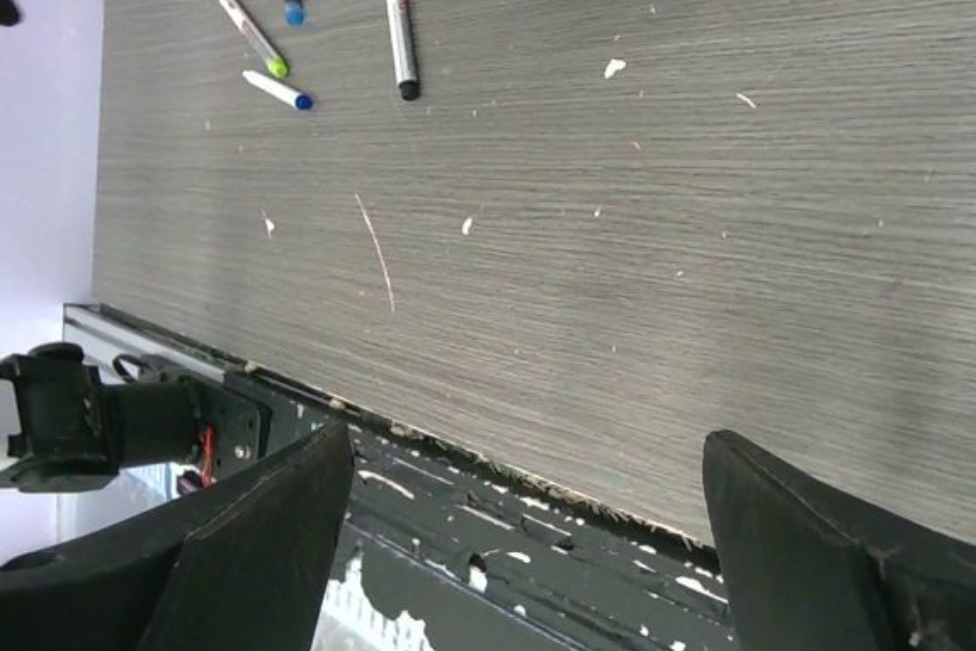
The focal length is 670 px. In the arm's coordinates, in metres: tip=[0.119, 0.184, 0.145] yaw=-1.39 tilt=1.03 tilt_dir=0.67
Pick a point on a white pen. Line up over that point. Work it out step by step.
White pen: at (405, 73)
Where the gripper would land: (751, 403)
Offset right in the image ≈ -0.184 m
Offset up in the image ≈ 0.171 m
Image right, in the arm's axes = (cos(yaw), sin(yaw)) = (cos(-1.39), sin(-1.39)) = (0.180, -0.984)
Image up, in the arm's axes = (-sin(yaw), cos(yaw)) = (0.984, 0.180)
Move = offset right × image right + offset up × image up = -0.184 × (0.180, -0.984) + 0.171 × (0.984, 0.180) = (0.135, 0.212) m
Goal = tip + move = (0.119, 0.184) + (0.135, 0.212) = (0.254, 0.396) m
Length of the move = √(0.135² + 0.212²) = 0.251 m
Lined up already (within 0.02 m)? 0.251 ≥ 0.02, so no
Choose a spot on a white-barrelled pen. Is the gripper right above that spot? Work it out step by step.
White-barrelled pen: at (300, 101)
Where the gripper would land: (751, 403)
Offset right in the image ≈ -0.286 m
Offset up in the image ≈ 0.180 m
Image right, in the arm's axes = (cos(yaw), sin(yaw)) = (cos(-1.39), sin(-1.39)) = (0.180, -0.984)
Image up, in the arm's axes = (-sin(yaw), cos(yaw)) = (0.984, 0.180)
Move = offset right × image right + offset up × image up = -0.286 × (0.180, -0.984) + 0.180 × (0.984, 0.180) = (0.126, 0.314) m
Goal = tip + move = (0.119, 0.184) + (0.126, 0.314) = (0.245, 0.498) m
Length of the move = √(0.126² + 0.314²) = 0.338 m
Lined up (within 0.02 m)? 0.338 ≥ 0.02, so no
